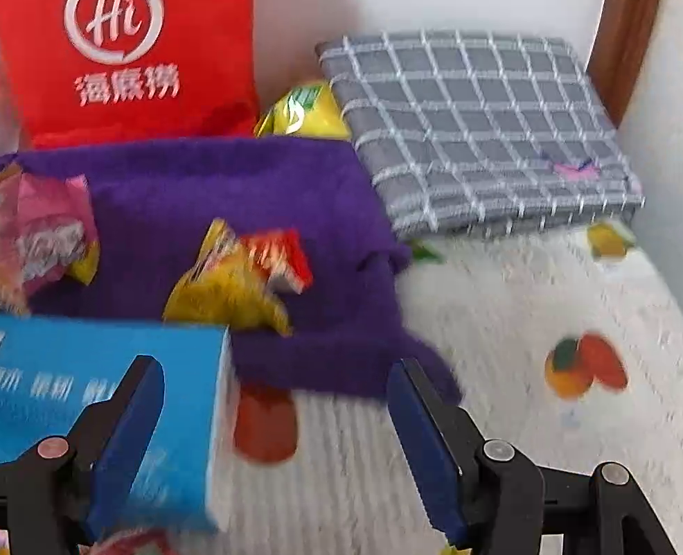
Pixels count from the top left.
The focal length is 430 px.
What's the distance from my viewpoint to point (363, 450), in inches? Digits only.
9

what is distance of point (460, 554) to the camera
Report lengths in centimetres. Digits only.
18

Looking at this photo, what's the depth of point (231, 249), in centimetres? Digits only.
24

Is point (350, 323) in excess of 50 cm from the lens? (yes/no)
No.

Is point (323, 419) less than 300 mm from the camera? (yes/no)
Yes.

